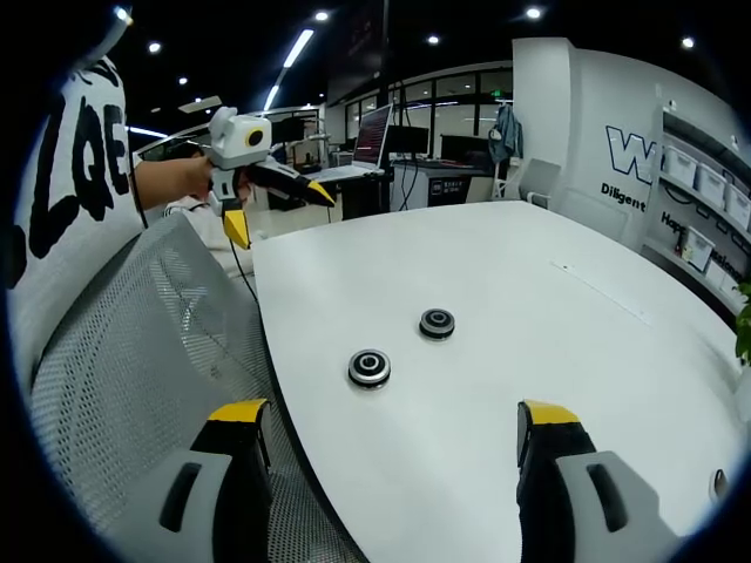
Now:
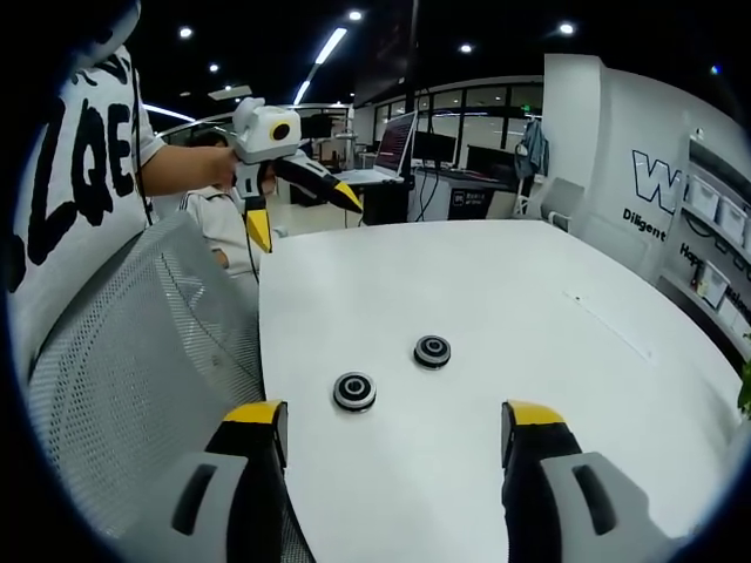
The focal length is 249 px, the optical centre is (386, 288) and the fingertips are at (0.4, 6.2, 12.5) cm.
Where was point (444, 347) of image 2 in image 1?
[447, 318]
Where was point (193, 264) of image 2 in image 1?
[192, 264]
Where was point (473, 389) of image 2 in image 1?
[482, 361]
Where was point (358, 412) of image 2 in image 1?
[374, 387]
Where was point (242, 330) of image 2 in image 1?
[246, 325]
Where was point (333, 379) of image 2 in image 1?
[347, 357]
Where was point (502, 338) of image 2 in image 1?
[501, 308]
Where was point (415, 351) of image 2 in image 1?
[421, 324]
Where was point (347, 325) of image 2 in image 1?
[351, 308]
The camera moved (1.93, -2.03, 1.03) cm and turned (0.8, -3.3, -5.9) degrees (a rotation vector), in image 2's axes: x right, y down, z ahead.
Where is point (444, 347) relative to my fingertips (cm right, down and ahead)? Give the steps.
Match in image 1: (447, 318)
Lens distortion: too large to triangulate
Estimated depth ≈ 28.1 cm
Right of the camera ≈ 6.7 cm
Down from the camera ≈ 7.0 cm
Offset = (right, down, depth) - fingertips = (6.7, 7.0, 28.1) - (0.4, 6.2, 12.5) = (6.3, 0.8, 15.6) cm
Between the fingers? no
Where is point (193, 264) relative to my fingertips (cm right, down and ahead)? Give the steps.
Match in image 1: (192, 264)
Lens distortion: too large to triangulate
Estimated depth ≈ 22.7 cm
Right of the camera ≈ -22.8 cm
Down from the camera ≈ -2.8 cm
Offset = (right, down, depth) - fingertips = (-22.8, -2.8, 22.7) - (0.4, 6.2, 12.5) = (-23.2, -9.0, 10.2) cm
Between the fingers? no
